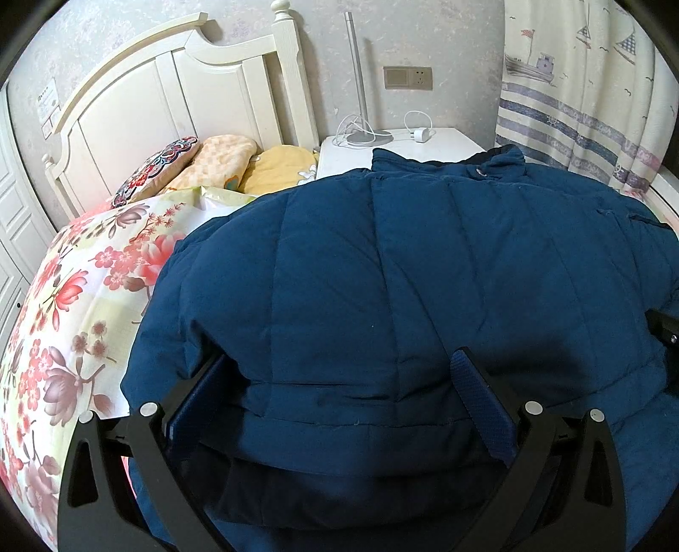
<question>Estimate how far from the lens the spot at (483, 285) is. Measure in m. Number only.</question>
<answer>0.113</answer>
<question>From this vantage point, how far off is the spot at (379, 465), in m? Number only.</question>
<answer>0.086</answer>
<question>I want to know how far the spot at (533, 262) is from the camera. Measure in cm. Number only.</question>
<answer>11.2</answer>
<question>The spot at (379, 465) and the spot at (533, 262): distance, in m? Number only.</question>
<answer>0.124</answer>
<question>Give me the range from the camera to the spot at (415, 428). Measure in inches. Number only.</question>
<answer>3.7</answer>
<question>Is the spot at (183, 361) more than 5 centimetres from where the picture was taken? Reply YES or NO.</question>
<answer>YES</answer>
